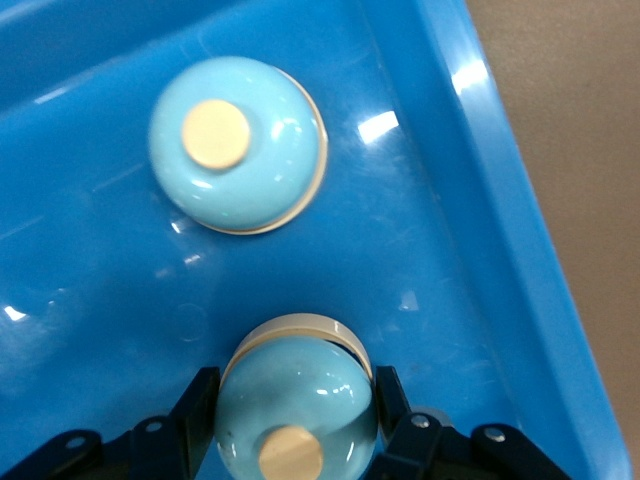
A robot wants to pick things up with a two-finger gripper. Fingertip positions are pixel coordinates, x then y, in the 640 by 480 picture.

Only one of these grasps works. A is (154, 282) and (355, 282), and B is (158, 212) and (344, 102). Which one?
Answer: B

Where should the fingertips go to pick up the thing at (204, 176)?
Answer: [[203, 249], [294, 48]]

